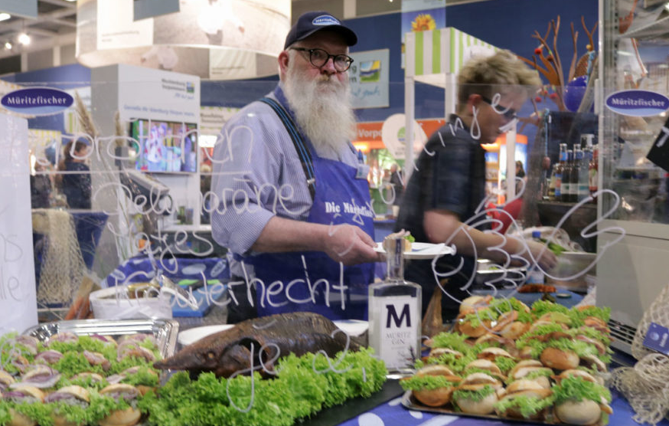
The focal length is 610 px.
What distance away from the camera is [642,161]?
1606 mm

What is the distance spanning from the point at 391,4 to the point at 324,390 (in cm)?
1065

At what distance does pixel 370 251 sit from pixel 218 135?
0.44 metres

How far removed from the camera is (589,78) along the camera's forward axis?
2639 mm

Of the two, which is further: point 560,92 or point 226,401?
point 560,92

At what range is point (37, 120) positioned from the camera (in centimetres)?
132

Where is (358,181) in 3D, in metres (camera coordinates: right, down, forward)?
(0.06, -0.07, 1.44)

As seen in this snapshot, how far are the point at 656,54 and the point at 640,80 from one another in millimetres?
89

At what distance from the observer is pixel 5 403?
3.71ft

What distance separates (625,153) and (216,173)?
1073 millimetres

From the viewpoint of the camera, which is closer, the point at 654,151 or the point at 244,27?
the point at 654,151

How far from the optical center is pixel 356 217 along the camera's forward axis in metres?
1.43

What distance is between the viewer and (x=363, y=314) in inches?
58.7

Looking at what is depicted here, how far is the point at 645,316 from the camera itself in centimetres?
140

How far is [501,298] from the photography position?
1462 millimetres

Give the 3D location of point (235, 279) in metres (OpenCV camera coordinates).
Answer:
(-0.23, 0.15, 1.39)

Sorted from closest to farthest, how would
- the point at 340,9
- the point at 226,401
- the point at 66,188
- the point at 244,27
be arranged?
the point at 226,401 → the point at 66,188 → the point at 244,27 → the point at 340,9

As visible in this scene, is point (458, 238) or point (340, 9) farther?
point (340, 9)

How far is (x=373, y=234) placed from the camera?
1464mm

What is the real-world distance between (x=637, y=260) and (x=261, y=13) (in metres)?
4.04

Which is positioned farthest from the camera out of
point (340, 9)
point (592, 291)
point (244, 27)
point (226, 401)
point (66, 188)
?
point (340, 9)

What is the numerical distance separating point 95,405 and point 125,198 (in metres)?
0.45

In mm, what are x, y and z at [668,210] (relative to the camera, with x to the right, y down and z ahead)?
(855, -7, 1540)
